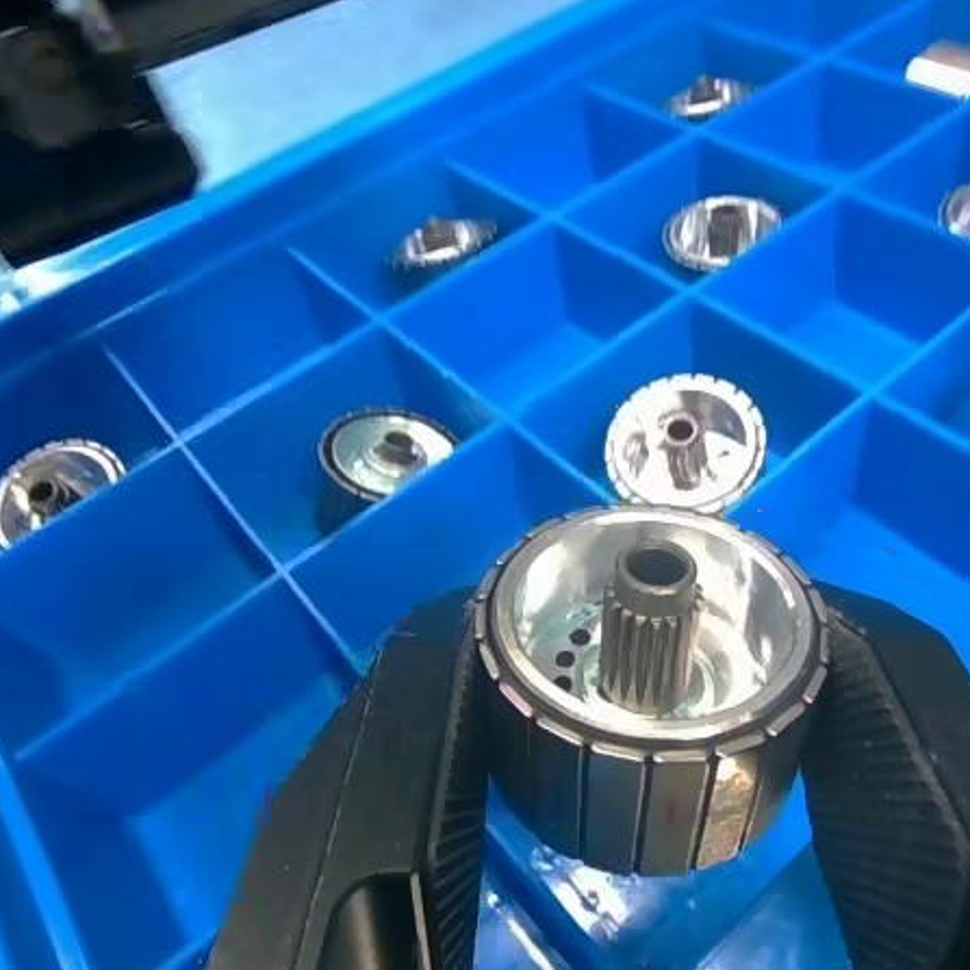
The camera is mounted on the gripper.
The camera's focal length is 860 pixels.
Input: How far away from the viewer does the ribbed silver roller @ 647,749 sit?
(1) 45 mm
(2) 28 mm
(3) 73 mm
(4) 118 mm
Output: 3
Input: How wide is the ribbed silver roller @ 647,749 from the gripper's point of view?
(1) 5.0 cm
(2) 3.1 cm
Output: 2
